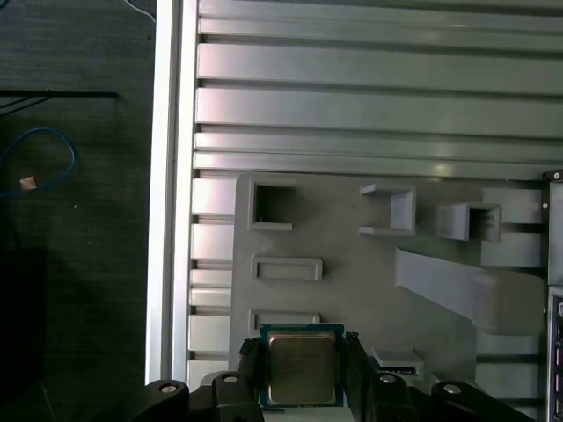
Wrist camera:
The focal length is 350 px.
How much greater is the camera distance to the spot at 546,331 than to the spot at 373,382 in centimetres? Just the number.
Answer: 20.1
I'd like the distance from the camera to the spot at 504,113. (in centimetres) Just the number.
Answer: 31.4
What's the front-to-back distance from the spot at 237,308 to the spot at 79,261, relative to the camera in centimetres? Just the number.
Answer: 83.5
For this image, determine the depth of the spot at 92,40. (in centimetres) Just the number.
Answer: 115.0
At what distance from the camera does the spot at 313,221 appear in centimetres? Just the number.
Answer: 30.0
